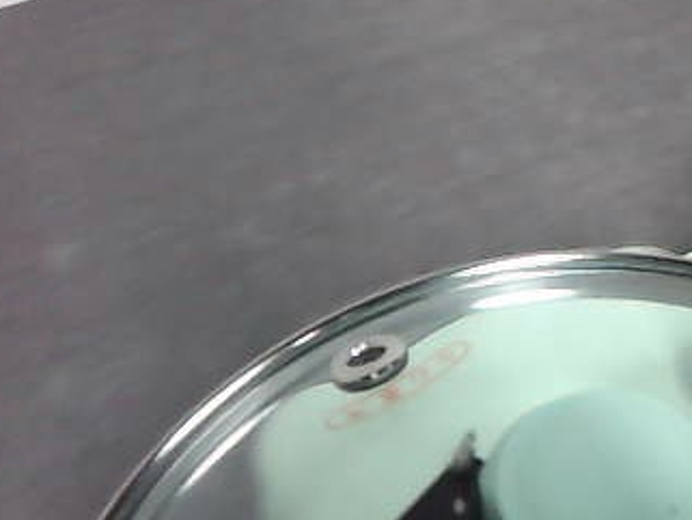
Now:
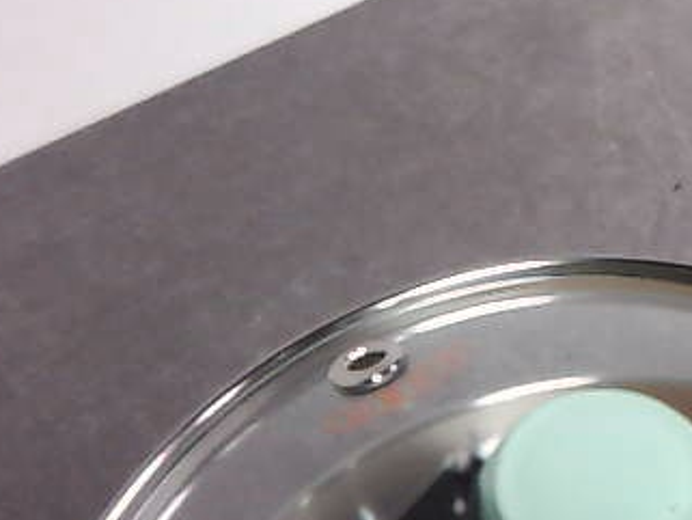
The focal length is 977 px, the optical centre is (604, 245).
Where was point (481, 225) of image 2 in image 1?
out of view
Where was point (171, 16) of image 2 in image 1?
out of view
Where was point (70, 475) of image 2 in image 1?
[625, 66]
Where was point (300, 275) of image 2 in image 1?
out of view
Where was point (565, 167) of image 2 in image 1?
out of view
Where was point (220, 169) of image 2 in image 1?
out of view
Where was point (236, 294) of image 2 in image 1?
out of view
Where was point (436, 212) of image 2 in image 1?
out of view
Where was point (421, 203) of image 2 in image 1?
out of view
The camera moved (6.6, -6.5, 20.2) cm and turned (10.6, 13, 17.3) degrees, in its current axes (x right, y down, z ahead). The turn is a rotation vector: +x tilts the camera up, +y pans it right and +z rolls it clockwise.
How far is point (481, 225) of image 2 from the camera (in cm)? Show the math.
Match in image 1: out of view, so can't triangulate
Estimated depth: about 48.5 cm
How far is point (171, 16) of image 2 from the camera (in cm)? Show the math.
Match in image 1: out of view, so can't triangulate
Estimated depth: about 56.6 cm
